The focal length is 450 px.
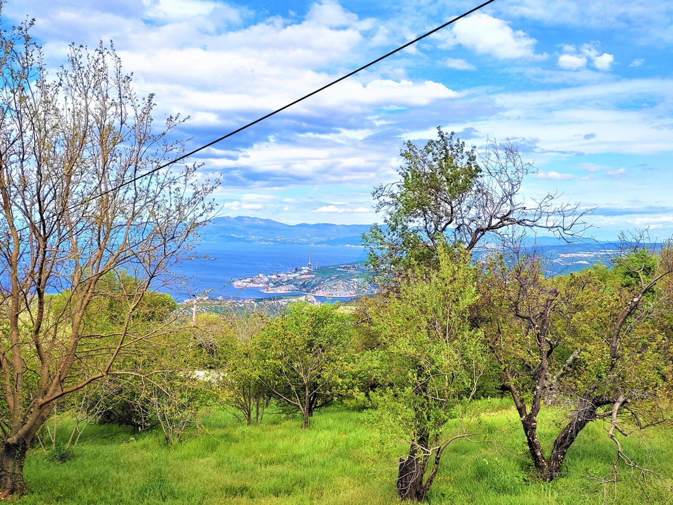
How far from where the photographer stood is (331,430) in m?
15.2

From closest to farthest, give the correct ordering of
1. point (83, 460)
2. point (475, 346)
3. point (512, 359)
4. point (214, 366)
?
point (475, 346) → point (512, 359) → point (83, 460) → point (214, 366)

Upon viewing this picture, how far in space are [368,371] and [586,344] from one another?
480 centimetres

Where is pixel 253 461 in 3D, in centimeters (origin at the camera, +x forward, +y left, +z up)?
(1202, 224, -568)

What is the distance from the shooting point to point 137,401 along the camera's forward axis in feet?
43.8

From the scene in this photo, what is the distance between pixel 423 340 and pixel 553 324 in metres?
5.62

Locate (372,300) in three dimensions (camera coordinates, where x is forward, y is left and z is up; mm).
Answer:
(15849, -1289, -1712)

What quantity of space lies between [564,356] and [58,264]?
65.2ft

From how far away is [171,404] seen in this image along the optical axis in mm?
13644

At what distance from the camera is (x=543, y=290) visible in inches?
393

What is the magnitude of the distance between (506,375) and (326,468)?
4947 mm

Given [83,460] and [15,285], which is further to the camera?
[83,460]

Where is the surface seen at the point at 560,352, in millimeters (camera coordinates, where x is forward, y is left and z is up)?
(20769, -10676, -4757)

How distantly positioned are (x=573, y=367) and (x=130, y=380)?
1119cm

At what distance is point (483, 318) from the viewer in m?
11.1

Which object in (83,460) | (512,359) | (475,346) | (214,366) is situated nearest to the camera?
(475,346)

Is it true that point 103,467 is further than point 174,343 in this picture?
Yes

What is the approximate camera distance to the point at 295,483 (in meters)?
10.1

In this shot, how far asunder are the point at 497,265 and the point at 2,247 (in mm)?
10661

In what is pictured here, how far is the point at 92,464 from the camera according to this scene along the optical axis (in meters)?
11.9

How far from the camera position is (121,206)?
9.74 metres

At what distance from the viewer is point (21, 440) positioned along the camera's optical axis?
907 centimetres

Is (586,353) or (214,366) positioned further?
(214,366)
